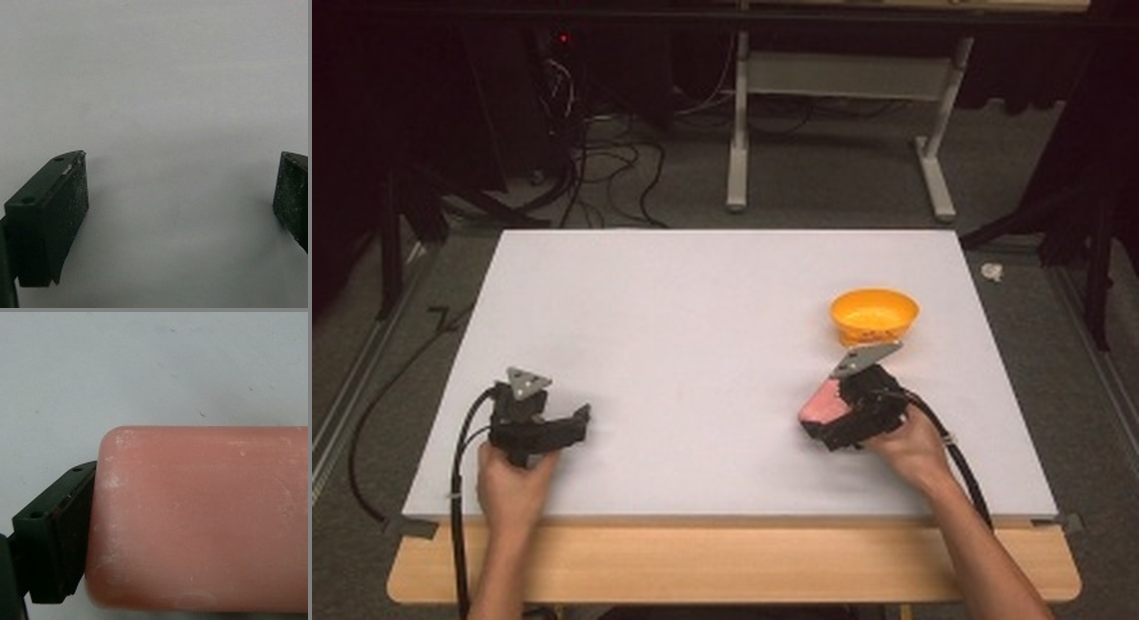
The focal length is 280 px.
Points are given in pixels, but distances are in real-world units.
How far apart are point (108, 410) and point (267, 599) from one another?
0.334ft

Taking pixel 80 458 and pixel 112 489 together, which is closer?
pixel 112 489

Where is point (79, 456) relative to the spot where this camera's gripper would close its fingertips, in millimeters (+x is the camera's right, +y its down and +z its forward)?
(-58, -11, 16)

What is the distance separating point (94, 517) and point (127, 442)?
0.075ft

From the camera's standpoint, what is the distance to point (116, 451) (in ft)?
0.27

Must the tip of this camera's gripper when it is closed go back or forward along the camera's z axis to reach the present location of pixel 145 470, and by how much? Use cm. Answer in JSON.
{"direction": "back", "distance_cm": 3.1}

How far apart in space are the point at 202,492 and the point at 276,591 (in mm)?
31

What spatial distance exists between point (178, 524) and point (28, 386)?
0.360ft

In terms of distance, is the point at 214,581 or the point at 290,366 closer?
the point at 214,581

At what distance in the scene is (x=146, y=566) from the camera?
0.235ft

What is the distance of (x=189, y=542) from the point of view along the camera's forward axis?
71 mm

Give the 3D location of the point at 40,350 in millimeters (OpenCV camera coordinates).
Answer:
(-56, -58, 151)

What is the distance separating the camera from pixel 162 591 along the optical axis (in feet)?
0.23

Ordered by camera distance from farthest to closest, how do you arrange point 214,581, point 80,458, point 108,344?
point 108,344, point 80,458, point 214,581

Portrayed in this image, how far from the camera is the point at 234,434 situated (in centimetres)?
7.8

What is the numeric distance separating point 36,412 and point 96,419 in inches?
1.12

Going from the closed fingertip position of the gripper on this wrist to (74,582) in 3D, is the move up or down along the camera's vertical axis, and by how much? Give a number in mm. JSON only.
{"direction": "down", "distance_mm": 24}

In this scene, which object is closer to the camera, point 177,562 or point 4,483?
point 177,562

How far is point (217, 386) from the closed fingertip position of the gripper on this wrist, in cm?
4.9

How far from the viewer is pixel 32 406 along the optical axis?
139 millimetres

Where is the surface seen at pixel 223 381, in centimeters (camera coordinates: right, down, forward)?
(3.4, -4.0, 13.0)

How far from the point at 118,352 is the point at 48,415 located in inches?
1.83

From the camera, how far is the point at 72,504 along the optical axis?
0.07 m

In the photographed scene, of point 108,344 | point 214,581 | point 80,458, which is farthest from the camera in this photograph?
point 108,344

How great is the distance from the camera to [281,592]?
6.4 centimetres

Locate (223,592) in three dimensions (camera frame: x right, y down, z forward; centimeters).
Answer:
(1.7, 3.1, 6.6)

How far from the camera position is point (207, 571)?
0.224 feet
